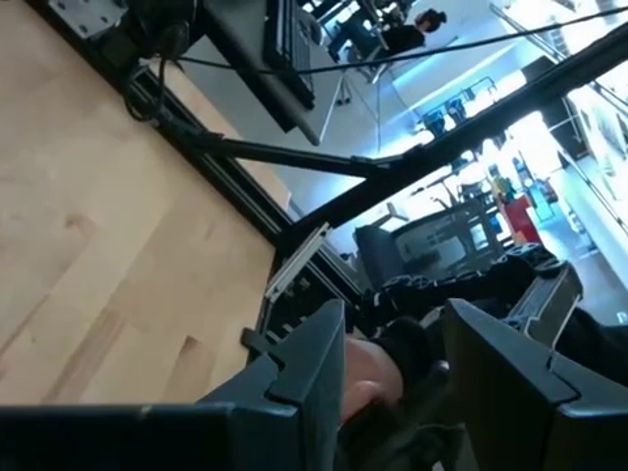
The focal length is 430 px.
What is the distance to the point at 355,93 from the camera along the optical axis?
4.72 metres

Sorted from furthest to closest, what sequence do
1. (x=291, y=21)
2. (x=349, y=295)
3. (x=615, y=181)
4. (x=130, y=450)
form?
(x=615, y=181) > (x=291, y=21) > (x=349, y=295) > (x=130, y=450)

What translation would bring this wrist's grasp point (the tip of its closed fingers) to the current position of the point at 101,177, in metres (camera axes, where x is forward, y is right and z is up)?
(0.400, -0.262, 0.087)

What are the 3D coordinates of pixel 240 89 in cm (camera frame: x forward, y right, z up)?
(91.3, -15.3, 30.7)

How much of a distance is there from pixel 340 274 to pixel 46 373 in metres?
0.55

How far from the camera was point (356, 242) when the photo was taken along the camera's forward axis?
2536mm

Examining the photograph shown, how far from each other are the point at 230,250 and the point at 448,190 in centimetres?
348.1

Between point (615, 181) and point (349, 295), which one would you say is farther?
point (615, 181)

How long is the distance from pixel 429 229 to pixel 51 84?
258.8cm

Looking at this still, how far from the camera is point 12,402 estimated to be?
340 mm

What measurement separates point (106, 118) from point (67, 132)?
70 mm

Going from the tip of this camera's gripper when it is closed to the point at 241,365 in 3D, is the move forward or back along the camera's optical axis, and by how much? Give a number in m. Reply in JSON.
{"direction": "forward", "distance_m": 0.437}

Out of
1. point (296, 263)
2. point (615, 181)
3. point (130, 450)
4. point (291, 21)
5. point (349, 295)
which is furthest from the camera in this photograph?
point (615, 181)

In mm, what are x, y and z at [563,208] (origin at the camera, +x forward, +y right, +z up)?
(4905, 3047, 330)

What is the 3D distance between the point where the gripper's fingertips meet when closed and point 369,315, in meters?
0.75

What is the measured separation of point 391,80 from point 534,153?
6.523ft

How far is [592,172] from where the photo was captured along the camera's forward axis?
15.891ft

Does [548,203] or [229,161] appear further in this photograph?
[548,203]

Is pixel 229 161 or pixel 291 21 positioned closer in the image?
pixel 229 161

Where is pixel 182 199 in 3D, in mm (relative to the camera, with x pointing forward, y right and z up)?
(604, -180, 49)

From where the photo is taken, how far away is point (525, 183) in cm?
493.5

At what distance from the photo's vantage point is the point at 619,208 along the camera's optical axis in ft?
15.23

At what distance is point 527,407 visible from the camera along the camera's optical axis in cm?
6.2

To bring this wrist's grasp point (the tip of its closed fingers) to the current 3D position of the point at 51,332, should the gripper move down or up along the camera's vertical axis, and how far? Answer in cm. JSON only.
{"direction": "down", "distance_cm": 6.4}

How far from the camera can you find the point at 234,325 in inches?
22.46

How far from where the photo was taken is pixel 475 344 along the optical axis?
81 mm

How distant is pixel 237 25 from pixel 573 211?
17.179ft
